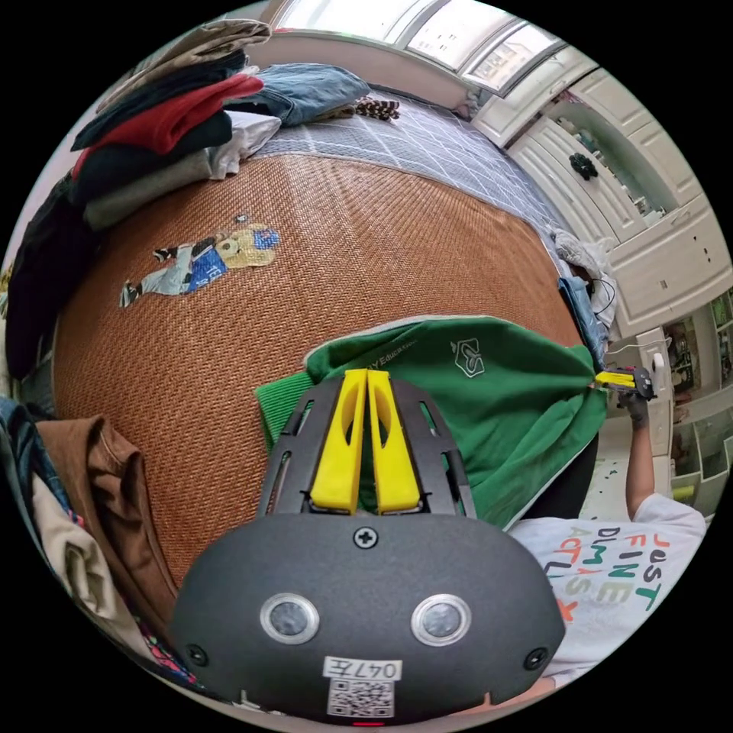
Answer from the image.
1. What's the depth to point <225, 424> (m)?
0.240
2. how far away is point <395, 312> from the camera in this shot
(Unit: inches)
15.0
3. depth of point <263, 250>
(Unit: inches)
12.3
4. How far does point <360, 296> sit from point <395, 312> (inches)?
2.8
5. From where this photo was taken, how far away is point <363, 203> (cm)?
42.9
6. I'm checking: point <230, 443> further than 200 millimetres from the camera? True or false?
True.
